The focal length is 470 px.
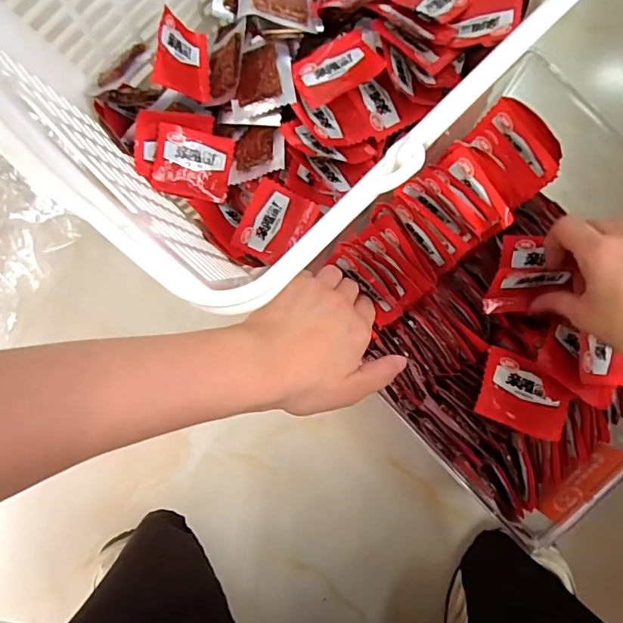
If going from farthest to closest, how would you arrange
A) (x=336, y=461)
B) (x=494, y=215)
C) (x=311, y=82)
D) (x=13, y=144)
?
1. (x=336, y=461)
2. (x=311, y=82)
3. (x=494, y=215)
4. (x=13, y=144)

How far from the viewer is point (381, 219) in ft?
1.223

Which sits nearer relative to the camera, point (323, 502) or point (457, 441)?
point (457, 441)

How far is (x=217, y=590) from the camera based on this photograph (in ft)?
1.249

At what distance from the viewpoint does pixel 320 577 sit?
1.507 feet

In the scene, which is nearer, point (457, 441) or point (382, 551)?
point (457, 441)

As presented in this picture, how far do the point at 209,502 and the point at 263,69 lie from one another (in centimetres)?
41.3

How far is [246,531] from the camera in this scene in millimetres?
465

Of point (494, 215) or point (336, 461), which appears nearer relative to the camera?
point (494, 215)

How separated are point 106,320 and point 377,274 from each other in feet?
0.943

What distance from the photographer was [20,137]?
0.246m

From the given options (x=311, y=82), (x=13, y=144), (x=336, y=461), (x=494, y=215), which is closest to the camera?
(x=13, y=144)

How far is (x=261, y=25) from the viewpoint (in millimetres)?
410

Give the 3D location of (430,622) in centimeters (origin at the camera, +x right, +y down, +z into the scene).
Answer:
(11.5, 30.1, 44.8)

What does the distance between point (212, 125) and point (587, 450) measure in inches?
17.08

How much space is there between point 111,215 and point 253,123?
0.229m

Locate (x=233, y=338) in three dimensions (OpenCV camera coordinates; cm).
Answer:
(-4.2, 1.5, 25.2)

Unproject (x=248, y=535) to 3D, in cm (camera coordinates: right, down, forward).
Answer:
(-6.4, 22.6, 46.4)

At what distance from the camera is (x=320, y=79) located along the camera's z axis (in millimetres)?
418

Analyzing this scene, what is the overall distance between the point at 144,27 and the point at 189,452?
39.8cm

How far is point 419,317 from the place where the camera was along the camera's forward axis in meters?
0.420

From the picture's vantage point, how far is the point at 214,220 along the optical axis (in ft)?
1.440

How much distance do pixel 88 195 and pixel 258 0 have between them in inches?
10.13
